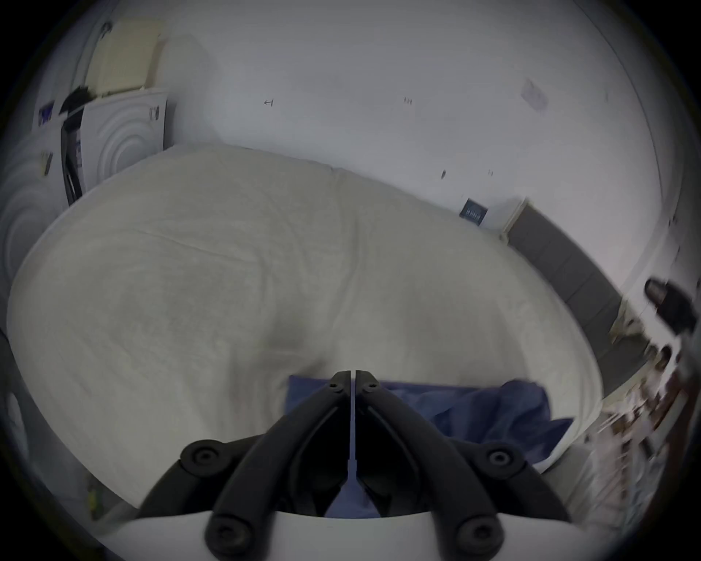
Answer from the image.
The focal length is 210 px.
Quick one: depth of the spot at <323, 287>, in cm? 31.4 cm.
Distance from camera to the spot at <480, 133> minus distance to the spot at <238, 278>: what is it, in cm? 51.8 cm.
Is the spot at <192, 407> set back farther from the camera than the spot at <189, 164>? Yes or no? No.
